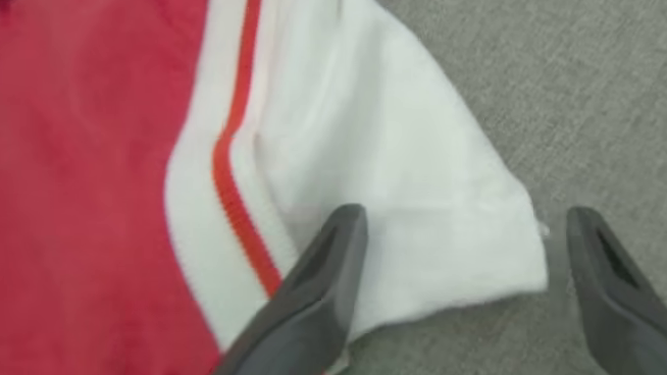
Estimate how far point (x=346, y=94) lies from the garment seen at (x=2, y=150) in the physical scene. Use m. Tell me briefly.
Taking depth into account, the garment seen at (x=2, y=150) and point (x=346, y=94) are 0.090 m apart.
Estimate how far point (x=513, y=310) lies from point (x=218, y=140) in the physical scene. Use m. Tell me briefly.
Taking depth into account, point (x=218, y=140) and point (x=513, y=310) are 0.074 m apart.
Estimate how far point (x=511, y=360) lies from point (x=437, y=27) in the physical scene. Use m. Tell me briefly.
Taking depth into account, point (x=437, y=27) and point (x=511, y=360) are 0.086 m apart.
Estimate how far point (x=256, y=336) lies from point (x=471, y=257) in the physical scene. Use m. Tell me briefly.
Taking depth into account, point (x=471, y=257) and point (x=256, y=336) are 0.045 m apart.
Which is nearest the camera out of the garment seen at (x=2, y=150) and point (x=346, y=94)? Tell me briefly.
Looking at the garment seen at (x=2, y=150) and point (x=346, y=94), the camera sits closer to point (x=346, y=94).
